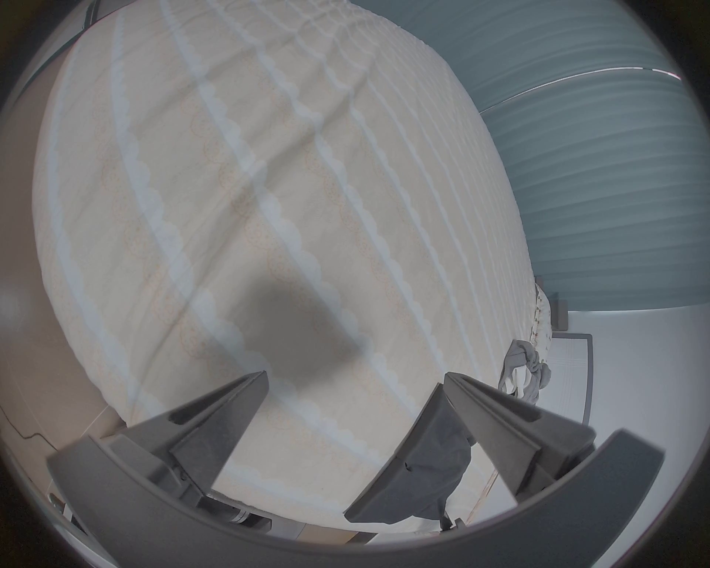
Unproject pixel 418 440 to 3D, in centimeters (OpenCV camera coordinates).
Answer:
(8.3, 20.3, 19.8)

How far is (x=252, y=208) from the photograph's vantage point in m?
0.12

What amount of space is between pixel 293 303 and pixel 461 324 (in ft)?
0.89

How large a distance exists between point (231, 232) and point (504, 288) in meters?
0.63

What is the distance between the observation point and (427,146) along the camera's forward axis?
0.27 meters

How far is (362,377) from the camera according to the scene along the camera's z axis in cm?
17.1

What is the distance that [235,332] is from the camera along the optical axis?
113mm

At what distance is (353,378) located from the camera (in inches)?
6.48

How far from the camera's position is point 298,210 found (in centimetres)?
14.3

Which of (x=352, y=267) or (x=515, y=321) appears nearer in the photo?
(x=352, y=267)

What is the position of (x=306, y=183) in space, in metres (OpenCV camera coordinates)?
(-0.040, -0.084, 0.147)

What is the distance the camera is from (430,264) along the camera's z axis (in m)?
0.24

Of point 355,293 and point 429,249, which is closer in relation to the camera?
point 355,293

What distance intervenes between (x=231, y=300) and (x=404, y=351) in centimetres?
17.7

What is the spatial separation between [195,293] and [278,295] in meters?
0.06

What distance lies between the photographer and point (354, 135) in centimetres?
17.8

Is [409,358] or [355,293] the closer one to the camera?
[355,293]

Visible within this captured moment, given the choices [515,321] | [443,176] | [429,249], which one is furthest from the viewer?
[515,321]

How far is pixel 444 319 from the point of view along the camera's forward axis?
255mm

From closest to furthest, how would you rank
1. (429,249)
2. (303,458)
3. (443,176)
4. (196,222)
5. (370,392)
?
(196,222) < (303,458) < (370,392) < (429,249) < (443,176)

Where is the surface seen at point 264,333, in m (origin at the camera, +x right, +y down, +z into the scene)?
(-0.062, 0.034, 0.124)

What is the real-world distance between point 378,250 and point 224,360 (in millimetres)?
161

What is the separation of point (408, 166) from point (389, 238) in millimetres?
121
